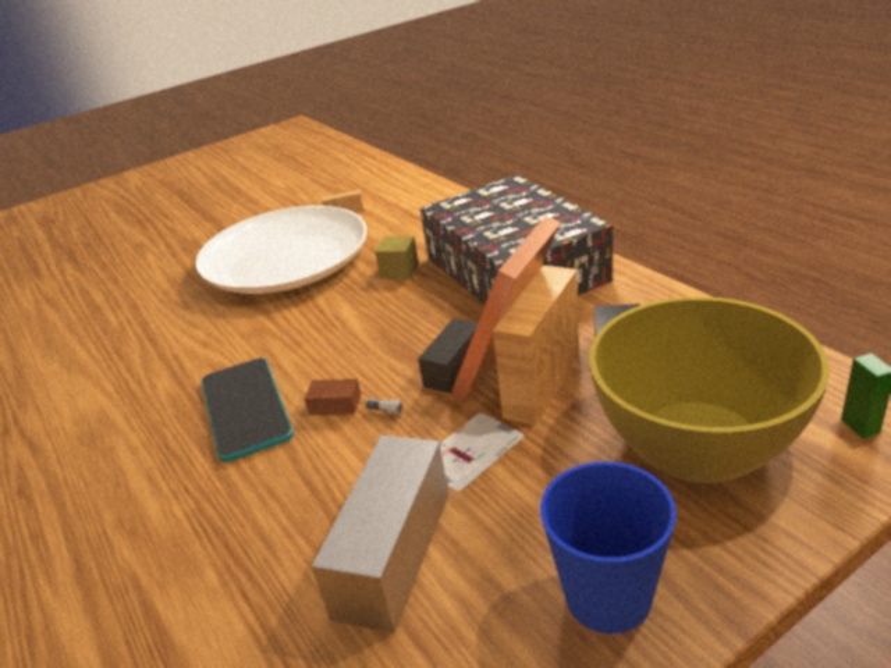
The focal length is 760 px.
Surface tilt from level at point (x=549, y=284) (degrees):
0
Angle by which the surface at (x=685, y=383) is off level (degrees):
55
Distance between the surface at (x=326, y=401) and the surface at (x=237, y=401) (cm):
9.9
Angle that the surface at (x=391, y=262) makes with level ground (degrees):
90
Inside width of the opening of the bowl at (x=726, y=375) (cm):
16.6
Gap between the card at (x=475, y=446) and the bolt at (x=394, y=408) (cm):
5.7
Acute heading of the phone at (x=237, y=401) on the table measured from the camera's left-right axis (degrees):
68
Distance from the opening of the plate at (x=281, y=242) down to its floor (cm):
2.7
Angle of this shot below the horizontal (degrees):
33
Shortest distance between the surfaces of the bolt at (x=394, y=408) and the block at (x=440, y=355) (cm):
3.7
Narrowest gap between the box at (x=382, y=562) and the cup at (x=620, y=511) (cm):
9.9
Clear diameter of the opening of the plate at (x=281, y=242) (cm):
22.0
